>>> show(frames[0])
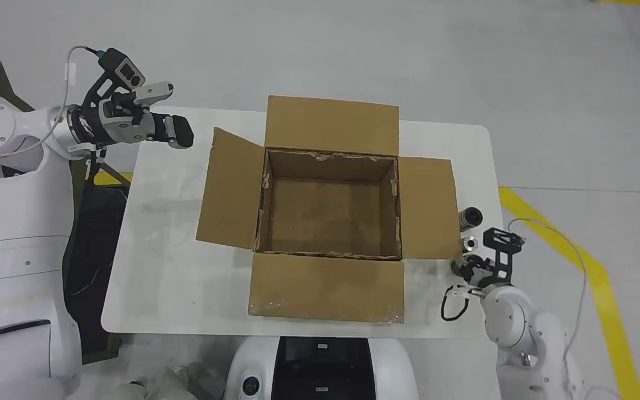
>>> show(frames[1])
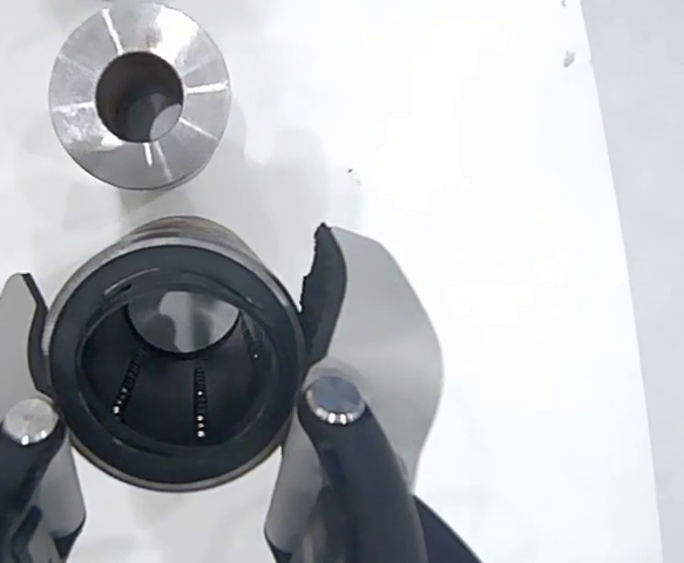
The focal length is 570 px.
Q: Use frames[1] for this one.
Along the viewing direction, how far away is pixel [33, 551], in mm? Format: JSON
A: {"estimate_mm": 71}
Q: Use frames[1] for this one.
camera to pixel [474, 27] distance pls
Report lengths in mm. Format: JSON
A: {"estimate_mm": 172}
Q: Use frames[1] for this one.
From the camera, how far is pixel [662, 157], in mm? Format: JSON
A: {"estimate_mm": 847}
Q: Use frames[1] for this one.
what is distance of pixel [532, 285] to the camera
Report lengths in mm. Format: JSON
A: {"estimate_mm": 189}
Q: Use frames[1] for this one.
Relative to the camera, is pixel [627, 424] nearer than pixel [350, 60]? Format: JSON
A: {"estimate": false}
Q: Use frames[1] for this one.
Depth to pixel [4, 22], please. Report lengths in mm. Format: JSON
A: {"estimate_mm": 142}
